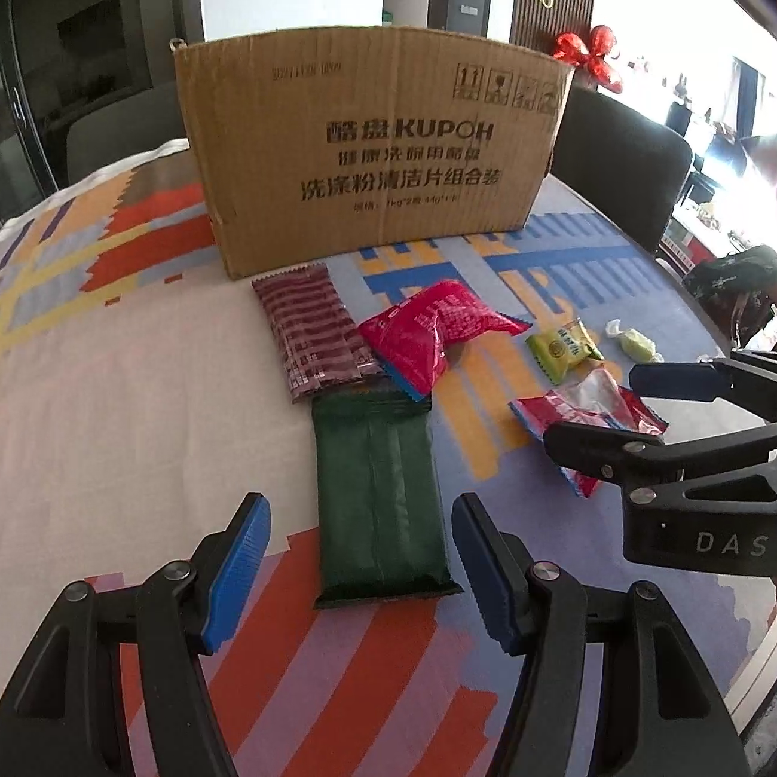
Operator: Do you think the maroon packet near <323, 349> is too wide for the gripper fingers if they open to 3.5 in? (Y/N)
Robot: N.
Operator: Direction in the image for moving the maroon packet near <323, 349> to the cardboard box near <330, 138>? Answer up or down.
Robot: Up.
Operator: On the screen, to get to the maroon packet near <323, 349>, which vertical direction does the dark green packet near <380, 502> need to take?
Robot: Up.
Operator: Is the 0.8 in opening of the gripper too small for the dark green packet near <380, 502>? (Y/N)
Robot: Y.
